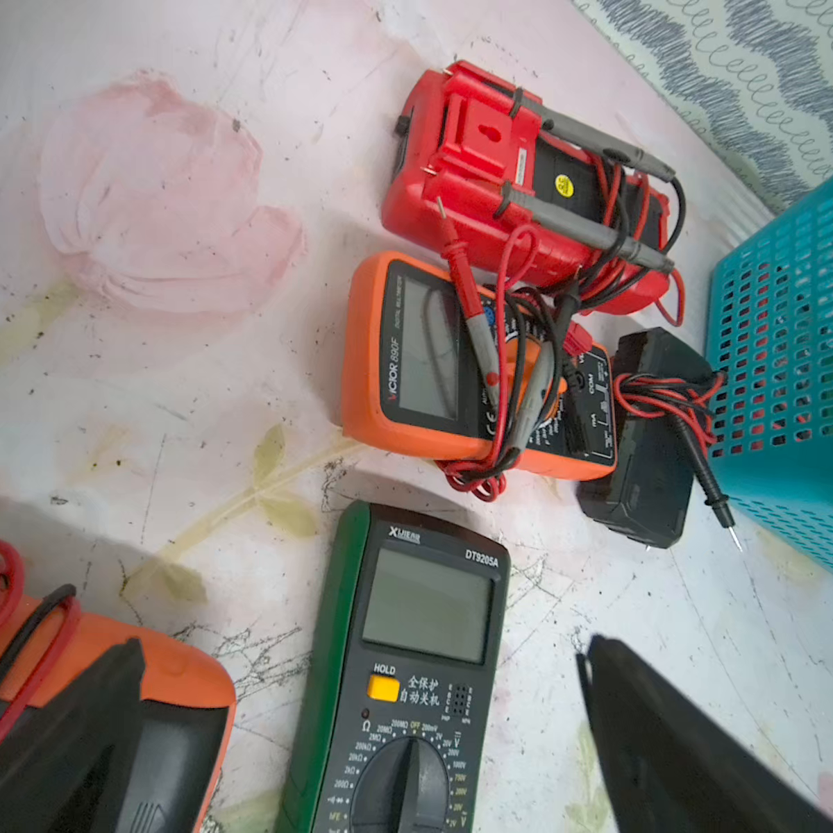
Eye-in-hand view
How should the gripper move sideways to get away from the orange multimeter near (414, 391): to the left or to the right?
left

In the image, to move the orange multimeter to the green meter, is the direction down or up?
down

